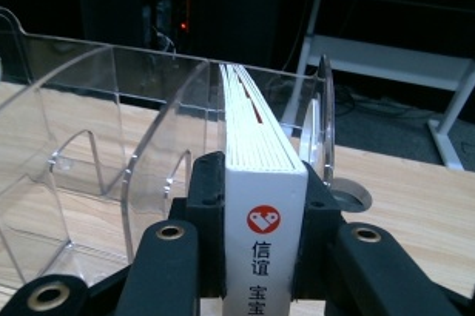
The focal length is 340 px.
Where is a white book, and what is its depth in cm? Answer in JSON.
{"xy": [266, 174], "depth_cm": 7.0}
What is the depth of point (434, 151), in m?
1.516
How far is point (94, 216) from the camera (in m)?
0.284
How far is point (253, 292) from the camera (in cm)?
8.3
